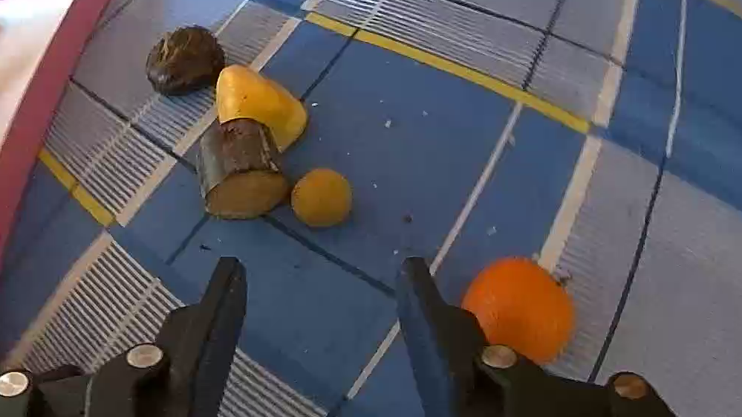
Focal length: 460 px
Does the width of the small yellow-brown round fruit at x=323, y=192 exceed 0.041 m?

No

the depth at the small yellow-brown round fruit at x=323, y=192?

Roughly 17.6 cm.

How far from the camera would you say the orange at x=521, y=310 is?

I'd say 12.4 cm.

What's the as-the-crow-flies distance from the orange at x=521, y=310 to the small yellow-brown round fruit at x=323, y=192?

It's about 8.6 cm.

